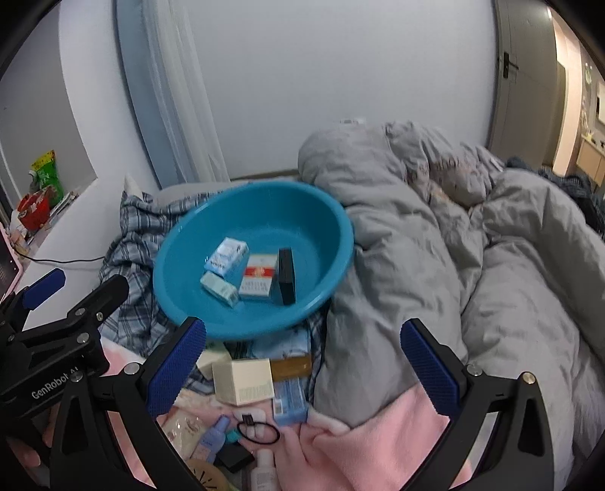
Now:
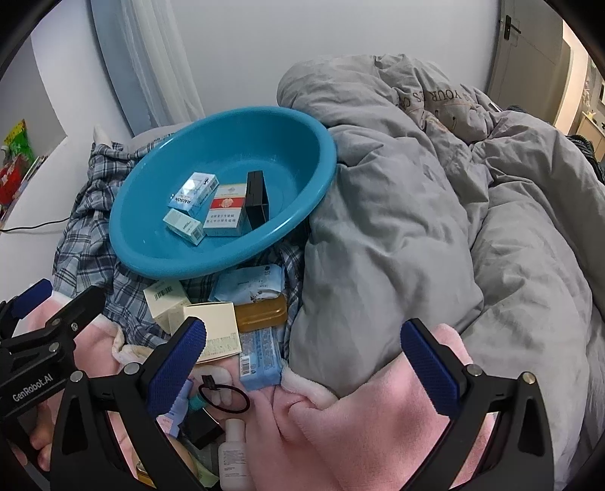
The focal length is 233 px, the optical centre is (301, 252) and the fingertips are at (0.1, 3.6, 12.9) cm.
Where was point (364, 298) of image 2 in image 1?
[372, 357]
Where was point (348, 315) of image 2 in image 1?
[360, 370]
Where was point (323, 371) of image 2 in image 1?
[341, 410]
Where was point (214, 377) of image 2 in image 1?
[253, 416]
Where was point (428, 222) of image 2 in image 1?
[424, 298]
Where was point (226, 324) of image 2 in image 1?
[262, 375]
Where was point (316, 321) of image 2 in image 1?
[336, 375]
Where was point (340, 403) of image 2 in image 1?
[353, 431]
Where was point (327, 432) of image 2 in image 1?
[344, 451]
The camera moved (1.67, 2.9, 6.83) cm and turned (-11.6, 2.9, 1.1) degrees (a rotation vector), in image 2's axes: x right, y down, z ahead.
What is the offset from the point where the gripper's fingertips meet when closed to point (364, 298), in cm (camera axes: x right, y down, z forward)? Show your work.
Match in image 1: (372, 357)
Lens distortion: too large to triangulate
Depth by eye ≈ 17.7 cm
Right of the camera ≈ 5.0 cm
Down from the camera ≈ 3.7 cm
Offset = (right, down, depth) - fingertips = (5.0, 3.7, 17.7) - (0.1, 3.6, 12.9) = (4.9, 0.1, 4.8) cm
Would closing now pinch that exact spot? no
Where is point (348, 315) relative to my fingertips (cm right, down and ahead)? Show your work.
Match in image 1: (360, 370)
Lens distortion: too large to triangulate
Depth by eye ≈ 17.6 cm
Right of the camera ≈ 3.7 cm
Down from the camera ≈ 5.0 cm
Offset = (right, down, depth) - fingertips = (3.7, 5.0, 17.6) - (0.1, 3.6, 12.9) = (3.6, 1.4, 4.7) cm
Would closing now pinch that exact spot? no
